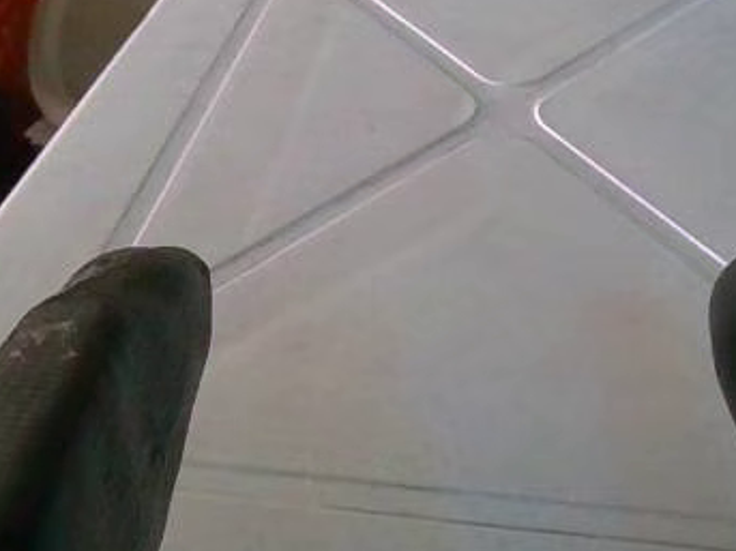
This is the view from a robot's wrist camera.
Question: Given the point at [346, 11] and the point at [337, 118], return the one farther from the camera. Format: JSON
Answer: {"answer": "point at [346, 11]"}

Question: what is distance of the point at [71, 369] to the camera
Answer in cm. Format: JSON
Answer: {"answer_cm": 7.1}

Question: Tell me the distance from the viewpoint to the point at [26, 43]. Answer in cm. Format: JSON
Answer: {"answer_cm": 107.6}

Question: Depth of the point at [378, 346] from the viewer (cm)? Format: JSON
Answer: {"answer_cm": 13.4}

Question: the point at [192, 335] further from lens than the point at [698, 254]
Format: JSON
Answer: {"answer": false}

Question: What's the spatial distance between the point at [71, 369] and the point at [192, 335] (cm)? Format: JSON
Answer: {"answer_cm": 2.8}

